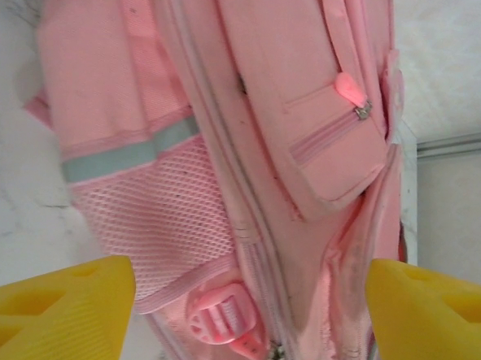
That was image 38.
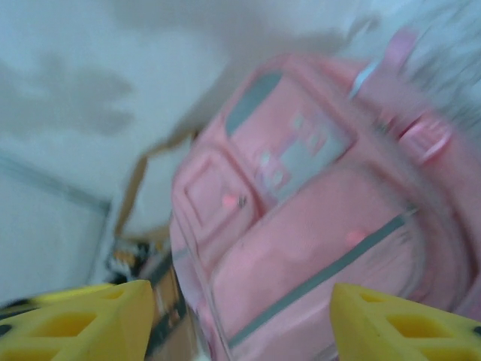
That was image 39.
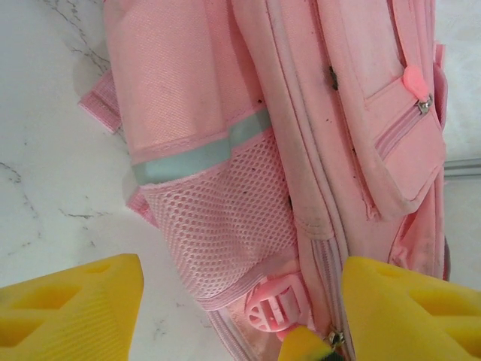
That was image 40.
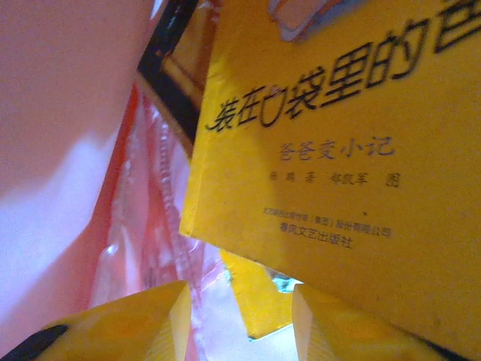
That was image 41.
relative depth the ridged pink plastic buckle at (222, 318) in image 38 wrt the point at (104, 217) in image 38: 0.042 m
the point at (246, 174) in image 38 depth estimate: 0.151 m
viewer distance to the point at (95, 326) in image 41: 0.065 m
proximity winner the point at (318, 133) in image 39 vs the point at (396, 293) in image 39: the point at (396, 293) in image 39
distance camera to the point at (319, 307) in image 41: 0.073 m
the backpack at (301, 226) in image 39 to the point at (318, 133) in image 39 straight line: 0.108 m
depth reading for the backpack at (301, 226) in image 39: 0.290 m
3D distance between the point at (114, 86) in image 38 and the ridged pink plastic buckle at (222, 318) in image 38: 0.138 m
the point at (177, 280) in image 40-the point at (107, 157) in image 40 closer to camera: the point at (107, 157) in image 40
